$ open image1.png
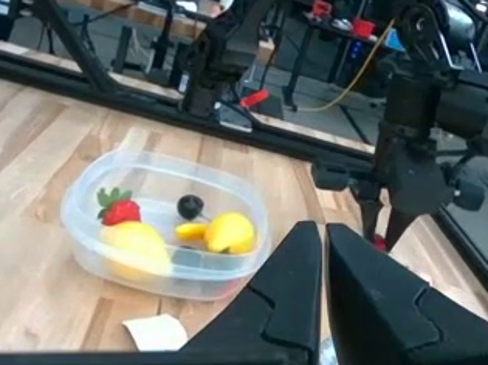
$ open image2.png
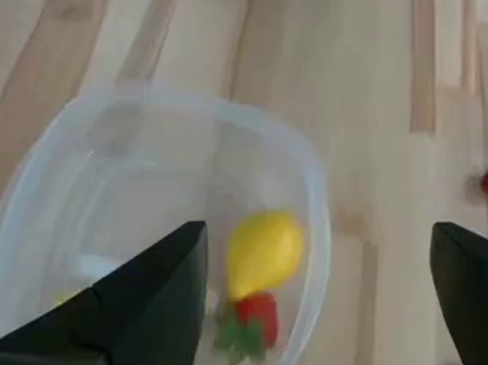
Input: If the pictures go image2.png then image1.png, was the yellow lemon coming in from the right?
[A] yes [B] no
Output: A
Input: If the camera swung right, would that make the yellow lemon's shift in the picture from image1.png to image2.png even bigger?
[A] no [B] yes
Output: A
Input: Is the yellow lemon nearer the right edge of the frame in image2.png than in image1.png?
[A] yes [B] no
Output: A
